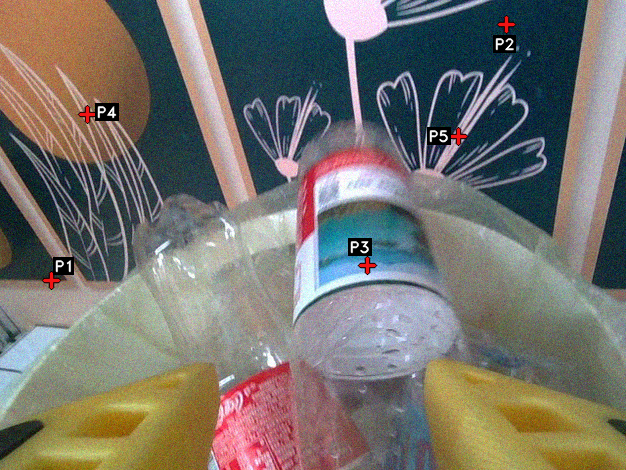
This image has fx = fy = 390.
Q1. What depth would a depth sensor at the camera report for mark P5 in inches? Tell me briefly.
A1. Mark P5 is at a depth of 13.9 inches.

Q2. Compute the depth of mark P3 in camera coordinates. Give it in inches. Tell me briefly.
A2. From the lens, mark P3 is about 5.3 inches away.

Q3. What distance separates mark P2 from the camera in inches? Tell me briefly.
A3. The depth of mark P2 is 11.7 inches.

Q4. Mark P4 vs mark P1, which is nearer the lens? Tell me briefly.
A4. Of mark P1 and mark P4, the one nearer the lens is mark P4.

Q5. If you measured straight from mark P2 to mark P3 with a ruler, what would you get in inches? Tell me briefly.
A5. The segment joining mark P2 and mark P3 has a length of 10.8 inches.

